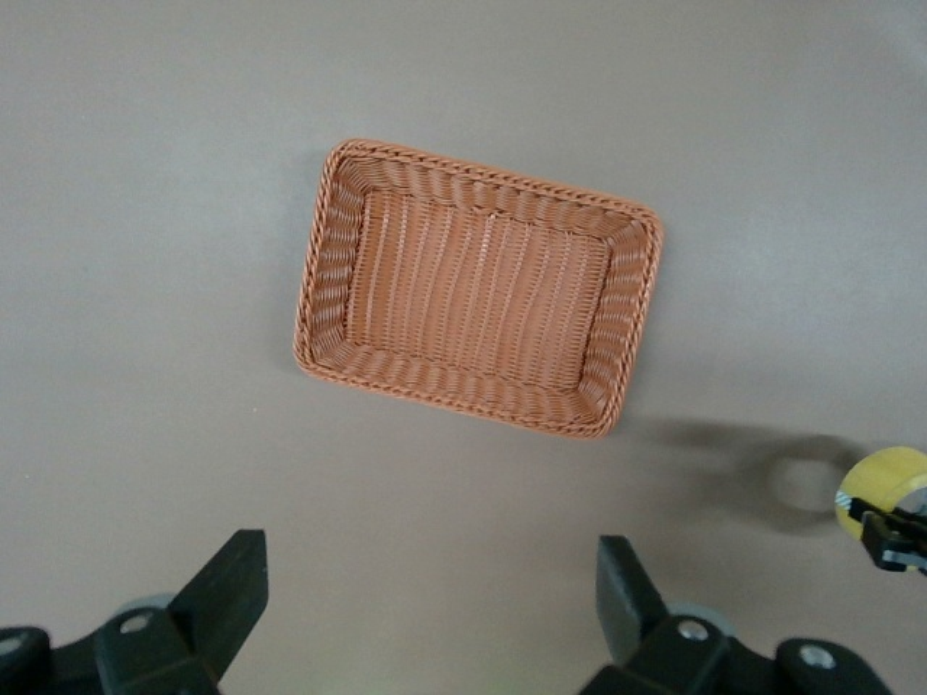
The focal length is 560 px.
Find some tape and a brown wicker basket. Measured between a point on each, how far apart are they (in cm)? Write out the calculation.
Tape: at (882, 485), depth ≈ 49.4 cm
Brown wicker basket: at (328, 275), depth ≈ 58.4 cm
Difference across the image ≈ 55.1 cm
Depth difference = 58.4 - 49.4 = 9.0 cm
Total distance = √(difference across the image² + depth difference²) = √(55.1² + 9.0²) = 55.8 cm
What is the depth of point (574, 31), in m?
0.583
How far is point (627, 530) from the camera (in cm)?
66.0
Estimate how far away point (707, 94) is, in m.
0.589
